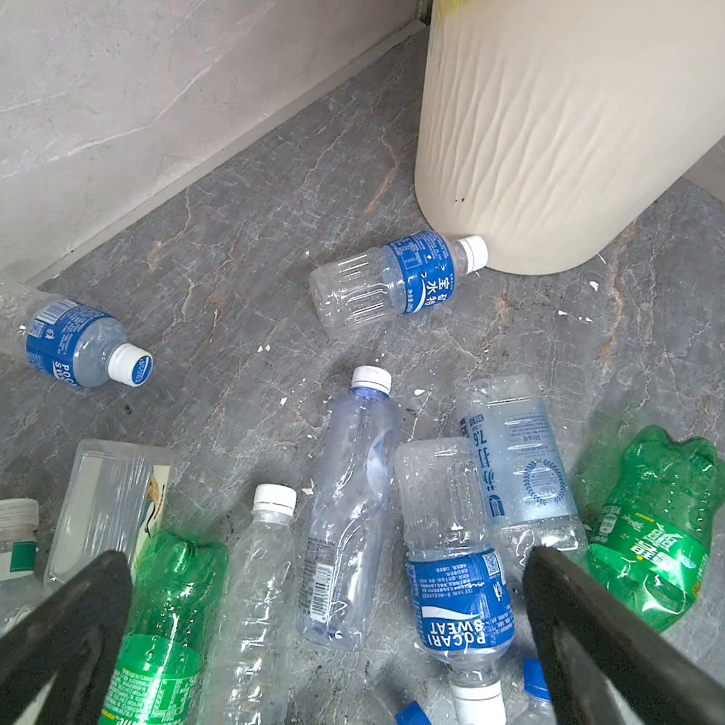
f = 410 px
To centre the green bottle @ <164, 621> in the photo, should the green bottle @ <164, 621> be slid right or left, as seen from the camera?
right
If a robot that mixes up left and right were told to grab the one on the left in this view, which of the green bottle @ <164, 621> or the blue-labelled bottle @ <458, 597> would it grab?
the blue-labelled bottle
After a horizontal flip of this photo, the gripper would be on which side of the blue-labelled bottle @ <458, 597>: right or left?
right
